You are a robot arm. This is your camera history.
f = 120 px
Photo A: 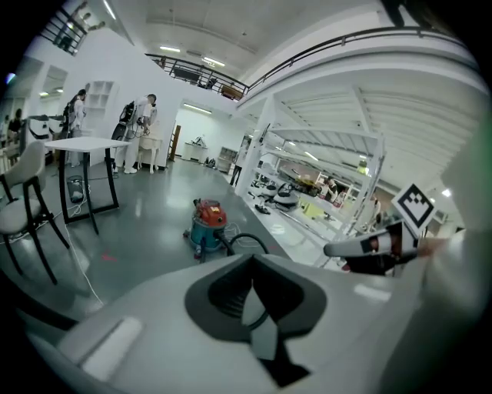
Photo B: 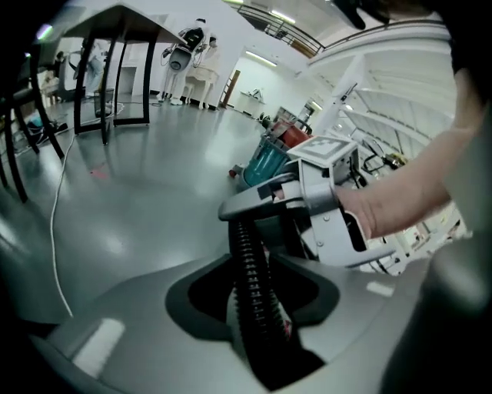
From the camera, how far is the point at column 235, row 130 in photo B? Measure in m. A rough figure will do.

roughly 1.6 m

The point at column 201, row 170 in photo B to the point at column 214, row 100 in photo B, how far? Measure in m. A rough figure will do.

roughly 2.3 m

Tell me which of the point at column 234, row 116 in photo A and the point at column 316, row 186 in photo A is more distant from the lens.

the point at column 234, row 116 in photo A

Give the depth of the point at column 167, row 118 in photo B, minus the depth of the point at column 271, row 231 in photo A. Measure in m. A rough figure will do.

-0.9 m

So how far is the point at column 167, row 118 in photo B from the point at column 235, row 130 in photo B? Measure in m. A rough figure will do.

roughly 0.9 m

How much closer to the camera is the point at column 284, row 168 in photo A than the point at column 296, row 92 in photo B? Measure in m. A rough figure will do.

1.6 m

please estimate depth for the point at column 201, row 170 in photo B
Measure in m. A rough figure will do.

roughly 0.6 m

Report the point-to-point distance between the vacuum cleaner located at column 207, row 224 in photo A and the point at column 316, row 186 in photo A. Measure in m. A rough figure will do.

roughly 1.3 m

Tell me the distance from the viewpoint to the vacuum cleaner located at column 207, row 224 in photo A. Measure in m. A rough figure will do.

roughly 0.9 m

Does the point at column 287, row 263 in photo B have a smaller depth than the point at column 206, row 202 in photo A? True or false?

true

